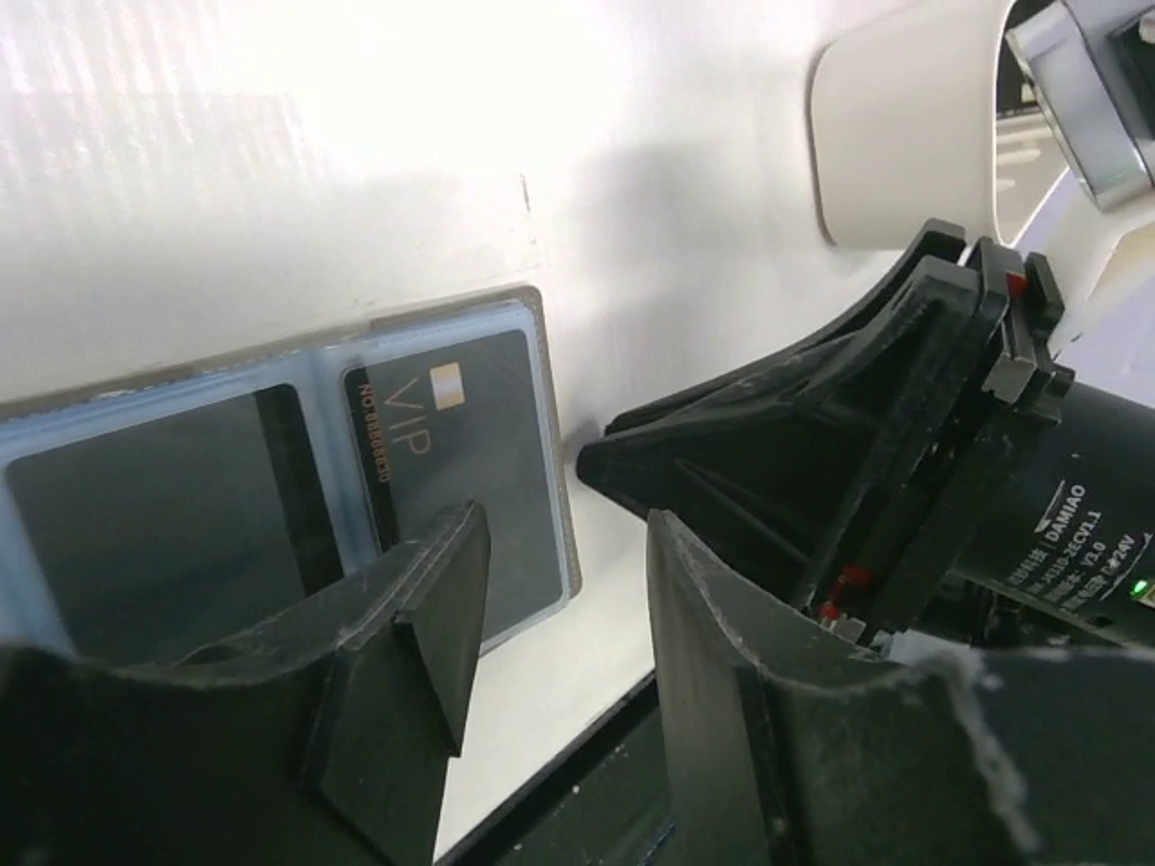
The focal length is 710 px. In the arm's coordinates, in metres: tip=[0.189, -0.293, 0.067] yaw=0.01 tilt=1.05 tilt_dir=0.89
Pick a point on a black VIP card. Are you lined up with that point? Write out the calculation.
Black VIP card: pixel (446, 424)
Going straight down, the gripper lands at: (432, 482)
Error right in the image ~ 0.004 m
Error up in the image ~ 0.014 m
Image right, in the arm's axes = (cos(yaw), sin(yaw)) = (cos(0.01), sin(0.01)) = (1.000, 0.010)
Image up, in the arm's axes = (-sin(yaw), cos(yaw)) = (-0.010, 1.000)
Move = error right * image right + error up * image up = 0.004 * (1.000, 0.010) + 0.014 * (-0.010, 1.000) = (0.004, 0.014) m
New position = tip + move = (0.189, -0.293) + (0.004, 0.014) = (0.193, -0.279) m
Distance to move = sqrt(0.004**2 + 0.014**2) = 0.015 m
Lined up (within 0.02 m)? 0.015 < 0.02, so yes
